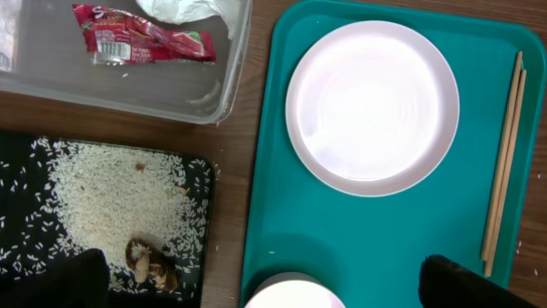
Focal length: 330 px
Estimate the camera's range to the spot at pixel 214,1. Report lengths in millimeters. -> I'd estimate 324mm.
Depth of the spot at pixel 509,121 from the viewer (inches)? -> Roughly 14.8in.
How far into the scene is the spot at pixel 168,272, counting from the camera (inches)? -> Roughly 14.1in from the viewpoint.
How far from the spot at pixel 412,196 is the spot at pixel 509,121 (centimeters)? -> Around 13.9cm, point to point.
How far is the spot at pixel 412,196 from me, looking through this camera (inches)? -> Around 15.0in.
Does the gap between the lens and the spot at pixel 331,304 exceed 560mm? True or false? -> False
